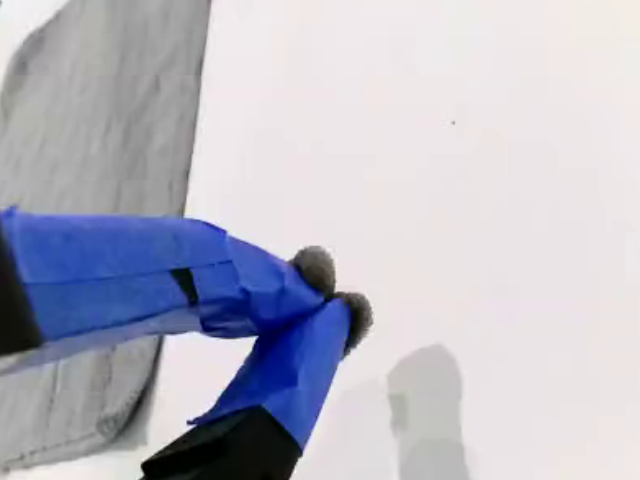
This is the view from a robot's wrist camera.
> Looking at this photo, is the towel at (113, 117) farther from the camera than point (429, 343)? Write 1 for yes and 0 for no.
1
> Between point (192, 164) and point (429, 343), how far is it? (in centimetres)
About 14.6 centimetres.
> Say the depth of point (464, 290). (in centimetres)
Point (464, 290) sits about 14.7 centimetres away.
> Report the depth value at point (189, 207). (in centimetres)
Estimated at 26.4 centimetres.
> How far is point (311, 35) from where the picture was taken? (in centimetres)
Point (311, 35) sits about 22.7 centimetres away.
> Using depth, how far is point (189, 207) from the towel at (113, 117)? (in centimetres)
Just about 11.6 centimetres.
